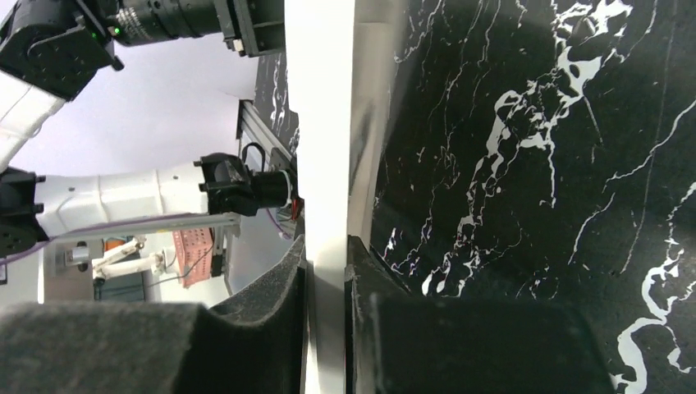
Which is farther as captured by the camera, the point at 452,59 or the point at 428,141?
the point at 428,141

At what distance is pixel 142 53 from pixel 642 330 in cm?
80.5

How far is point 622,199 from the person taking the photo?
207 millimetres

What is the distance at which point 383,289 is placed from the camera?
3.43 inches

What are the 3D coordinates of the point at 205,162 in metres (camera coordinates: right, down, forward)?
(-0.210, -0.057, 0.522)

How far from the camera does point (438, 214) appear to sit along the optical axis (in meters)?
0.33

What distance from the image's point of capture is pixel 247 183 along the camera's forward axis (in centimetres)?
52.8

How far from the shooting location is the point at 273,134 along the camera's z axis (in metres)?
0.67

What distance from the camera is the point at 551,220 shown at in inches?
9.58

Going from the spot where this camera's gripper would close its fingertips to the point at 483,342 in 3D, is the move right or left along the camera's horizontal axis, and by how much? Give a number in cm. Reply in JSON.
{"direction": "right", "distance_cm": 2.0}

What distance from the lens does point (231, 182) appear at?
0.52 m

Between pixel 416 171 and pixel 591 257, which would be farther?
pixel 416 171

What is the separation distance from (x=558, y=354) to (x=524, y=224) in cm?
25.5

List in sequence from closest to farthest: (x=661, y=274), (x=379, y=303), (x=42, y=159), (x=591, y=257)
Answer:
1. (x=379, y=303)
2. (x=661, y=274)
3. (x=591, y=257)
4. (x=42, y=159)

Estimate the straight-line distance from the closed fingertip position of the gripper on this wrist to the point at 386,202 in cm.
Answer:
25.2

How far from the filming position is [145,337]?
0.103 ft

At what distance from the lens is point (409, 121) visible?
35.6cm

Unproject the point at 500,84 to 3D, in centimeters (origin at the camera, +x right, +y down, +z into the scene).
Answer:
(11.5, -8.9, 26.9)

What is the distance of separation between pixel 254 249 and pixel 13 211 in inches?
18.19

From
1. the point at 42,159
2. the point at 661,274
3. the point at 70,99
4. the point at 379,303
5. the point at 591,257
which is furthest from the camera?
the point at 42,159

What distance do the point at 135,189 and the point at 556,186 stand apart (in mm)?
482

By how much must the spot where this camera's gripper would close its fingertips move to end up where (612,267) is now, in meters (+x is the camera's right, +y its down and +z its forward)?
(0.168, 0.023, 0.065)

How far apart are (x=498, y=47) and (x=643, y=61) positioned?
9.6 cm

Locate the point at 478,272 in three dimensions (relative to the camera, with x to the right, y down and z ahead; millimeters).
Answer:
(109, 60, 298)

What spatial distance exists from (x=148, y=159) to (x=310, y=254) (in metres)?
0.81

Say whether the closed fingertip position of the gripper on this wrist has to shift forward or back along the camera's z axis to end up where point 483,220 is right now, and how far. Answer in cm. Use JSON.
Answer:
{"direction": "forward", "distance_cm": 14.1}

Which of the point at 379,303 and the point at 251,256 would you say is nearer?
the point at 379,303
